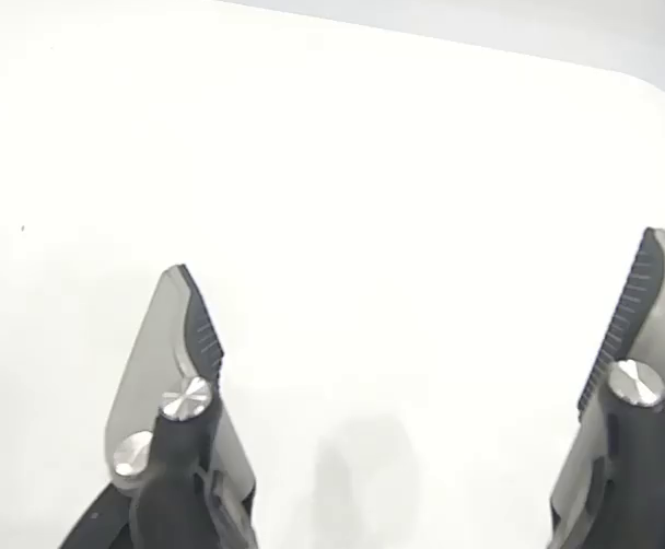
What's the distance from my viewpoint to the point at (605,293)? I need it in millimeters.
Approximately 268 mm.

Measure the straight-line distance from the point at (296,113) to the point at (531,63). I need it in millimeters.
Approximately 197 mm.

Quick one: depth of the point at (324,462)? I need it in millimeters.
Approximately 215 mm.

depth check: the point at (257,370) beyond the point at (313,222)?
No.

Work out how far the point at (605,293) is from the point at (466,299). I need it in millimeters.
Approximately 77 mm.

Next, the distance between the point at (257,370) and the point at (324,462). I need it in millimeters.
Approximately 50 mm.

